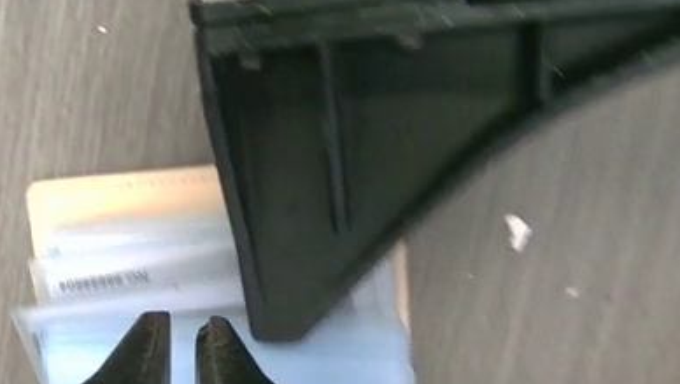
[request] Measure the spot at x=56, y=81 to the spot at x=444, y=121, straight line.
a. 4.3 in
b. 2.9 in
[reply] a.
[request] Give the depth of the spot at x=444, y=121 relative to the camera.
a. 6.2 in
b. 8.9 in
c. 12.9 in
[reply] a.
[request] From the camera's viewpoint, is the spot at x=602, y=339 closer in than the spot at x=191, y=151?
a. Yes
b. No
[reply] b.
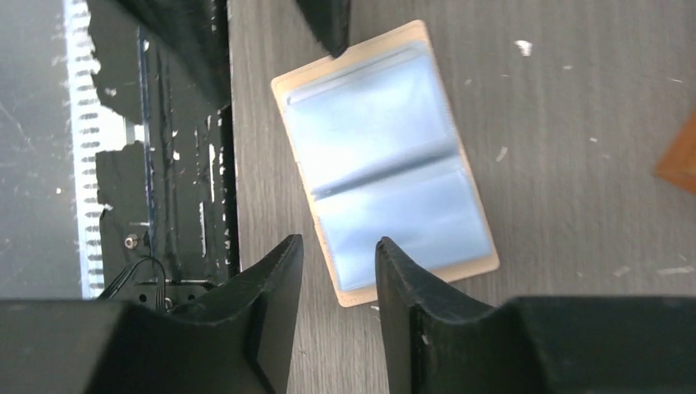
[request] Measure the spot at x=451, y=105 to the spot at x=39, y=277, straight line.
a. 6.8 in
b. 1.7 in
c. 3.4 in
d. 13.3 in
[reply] d.
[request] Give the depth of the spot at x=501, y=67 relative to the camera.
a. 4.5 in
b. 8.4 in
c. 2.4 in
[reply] b.
